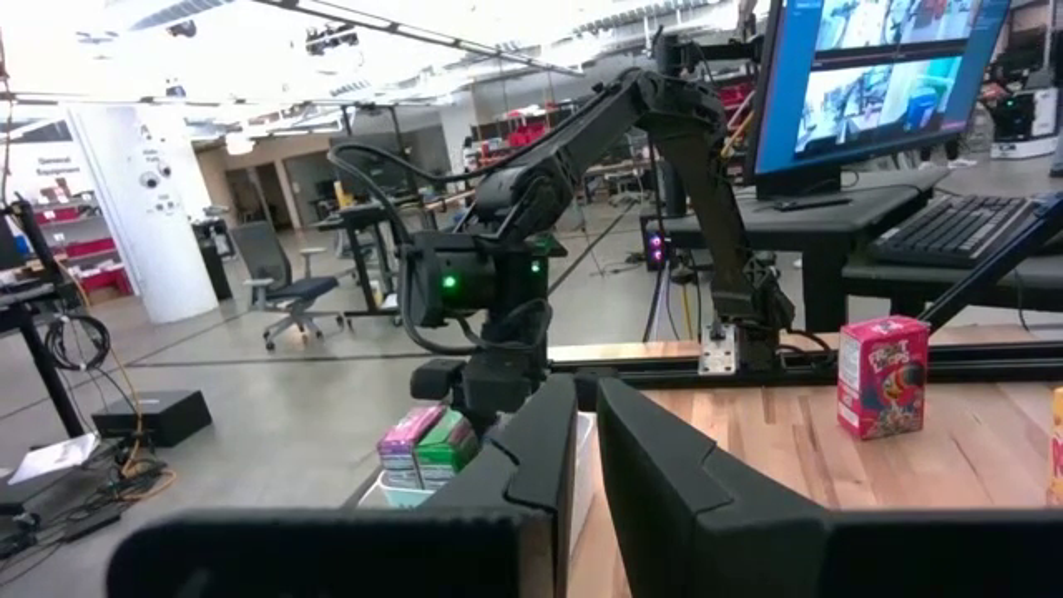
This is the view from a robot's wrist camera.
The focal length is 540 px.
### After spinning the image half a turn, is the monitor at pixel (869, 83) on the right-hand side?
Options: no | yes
no

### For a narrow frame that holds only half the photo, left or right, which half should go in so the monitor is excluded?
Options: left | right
left

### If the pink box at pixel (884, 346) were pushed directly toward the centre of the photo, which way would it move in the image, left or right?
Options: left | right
left

